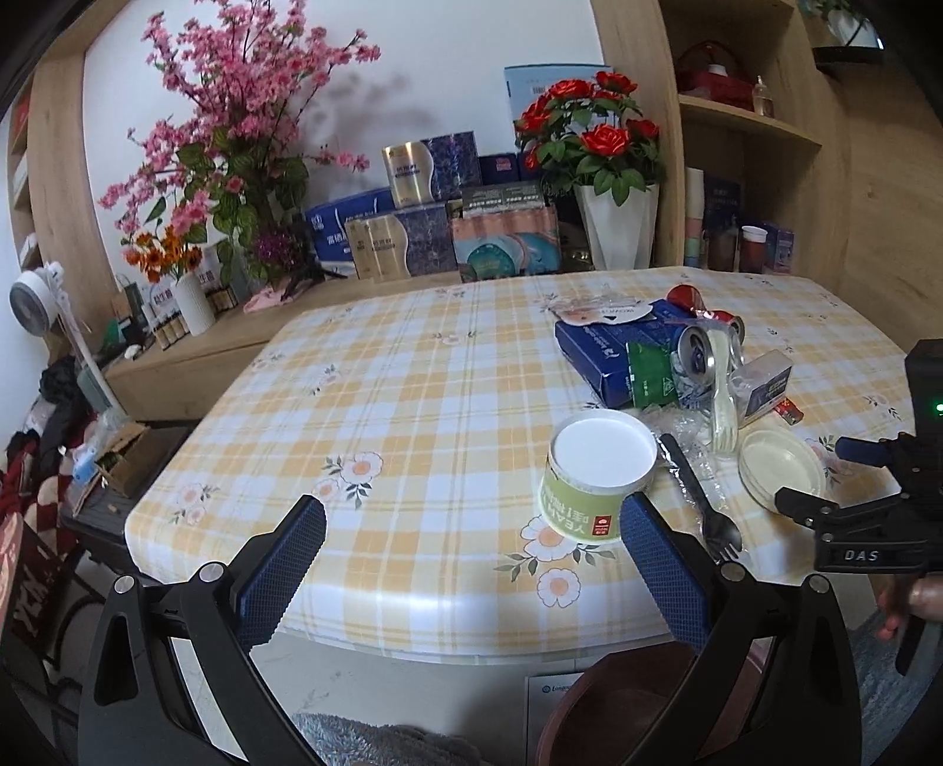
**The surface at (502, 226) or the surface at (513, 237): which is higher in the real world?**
It's the surface at (502, 226).

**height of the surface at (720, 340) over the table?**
It's 6.4 centimeters up.

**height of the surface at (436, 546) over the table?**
It's 0.0 centimeters up.

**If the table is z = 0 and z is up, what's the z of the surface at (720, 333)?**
Its height is 6.7 centimeters.

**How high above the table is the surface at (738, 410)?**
It's 2.5 centimeters up.

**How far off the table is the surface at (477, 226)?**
Its height is 9.9 centimeters.

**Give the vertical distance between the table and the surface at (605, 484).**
It's 5.0 centimeters up.

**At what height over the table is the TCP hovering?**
The drop is 11.4 centimeters.

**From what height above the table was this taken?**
The camera is at 21.7 centimeters.

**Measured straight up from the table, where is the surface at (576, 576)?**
Its height is 0.0 centimeters.

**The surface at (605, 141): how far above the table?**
It's 24.2 centimeters up.

